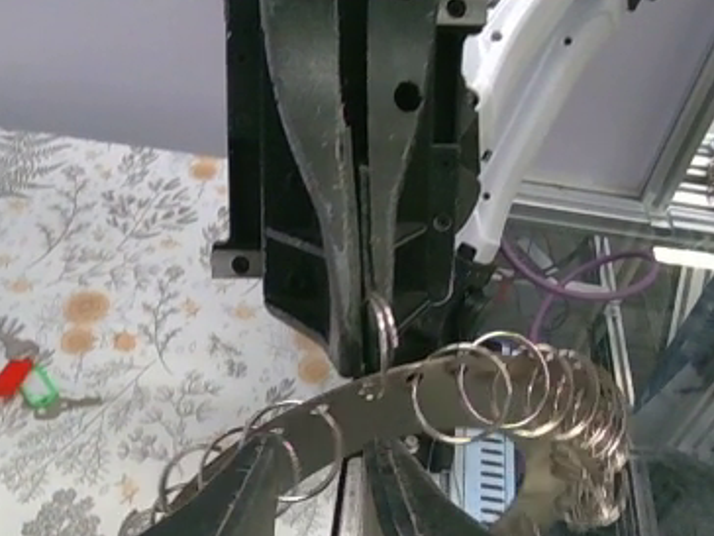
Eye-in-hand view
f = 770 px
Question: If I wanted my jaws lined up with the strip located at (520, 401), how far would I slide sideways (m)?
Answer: 0.045 right

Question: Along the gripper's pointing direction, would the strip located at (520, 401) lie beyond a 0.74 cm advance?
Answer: Yes.

